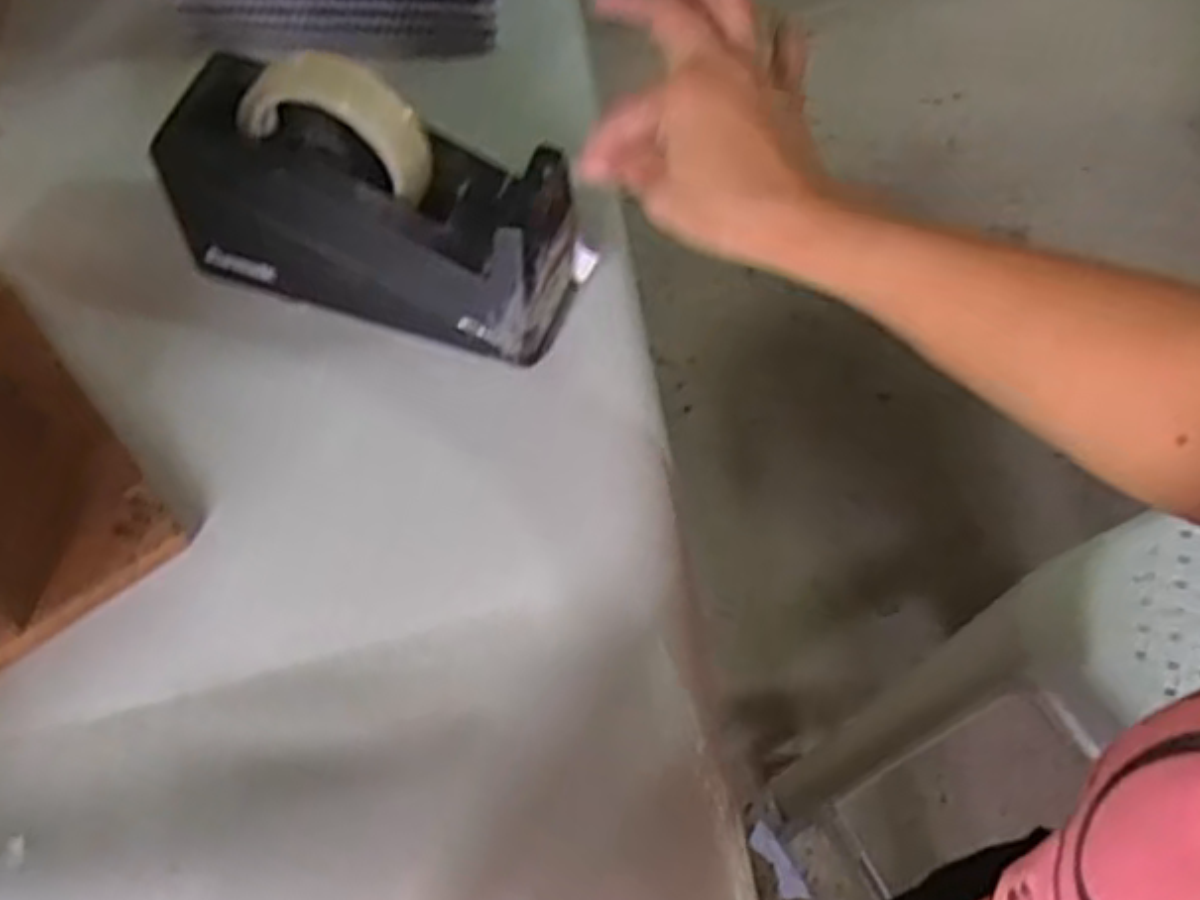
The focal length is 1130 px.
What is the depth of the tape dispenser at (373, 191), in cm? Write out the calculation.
Edge pixels: (154, 137), (594, 267)
Real span ≈ 22.7 cm
Span in pixels = sqrt((594 - 154)^2 + (267 - 137)^2) = 459 px
Depth = focal length * real span / span in pixels = 1130 * 22.7 / 459 = 55.9 cm
